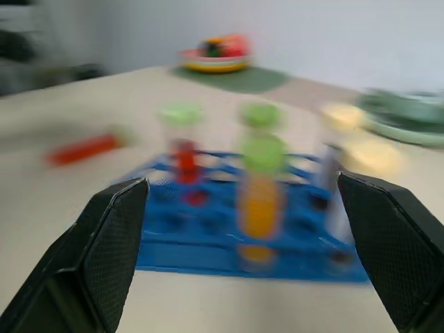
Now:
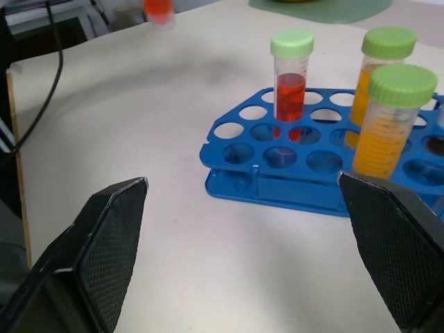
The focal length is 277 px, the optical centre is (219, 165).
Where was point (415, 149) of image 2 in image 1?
[295, 205]
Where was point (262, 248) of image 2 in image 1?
[158, 320]
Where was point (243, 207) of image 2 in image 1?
[142, 275]
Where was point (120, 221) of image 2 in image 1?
on the gripper
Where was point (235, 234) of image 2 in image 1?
[131, 307]
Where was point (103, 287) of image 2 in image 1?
on the gripper
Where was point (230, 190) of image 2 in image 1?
hidden
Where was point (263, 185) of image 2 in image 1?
[158, 251]
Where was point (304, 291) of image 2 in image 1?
out of view
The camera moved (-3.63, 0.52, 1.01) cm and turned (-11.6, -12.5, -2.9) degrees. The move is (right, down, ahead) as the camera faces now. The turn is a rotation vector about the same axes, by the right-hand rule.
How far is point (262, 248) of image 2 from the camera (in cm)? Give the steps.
Match in image 1: (158, 320)
Lens distortion: small
Without the rotation = (158, 320) rotated by (11.6, 12.5, 2.9) degrees = (216, 249)
Shift in x = 216 − 262 = -46 px
Pixels from centre = 216 − 219 = -3 px
Depth = (focal length × move right − pixels from centre × move ahead) ÷ shift = (277 × (-3.63) − (-3) × 1.01) ÷ (-46) = (-1005.51 − (-3.03)) ÷ (-46) = -1002.48 ÷ (-46) = 21.8 cm
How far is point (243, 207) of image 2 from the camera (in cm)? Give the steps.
Match in image 1: (142, 275)
Lens distortion: small
Without the rotation = (142, 275) rotated by (11.6, 12.5, 2.9) degrees = (203, 209)
Shift in x = 203 − 243 = -40 px
Pixels from centre = 203 − 219 = -16 px
Depth = (focal length × move right − pixels from centre × move ahead) ÷ shift = (277 × (-3.63) − (-16) × 1.01) ÷ (-40) = (-1005.51 − (-16.16)) ÷ (-40) = -989.35 ÷ (-40) = 24.7 cm
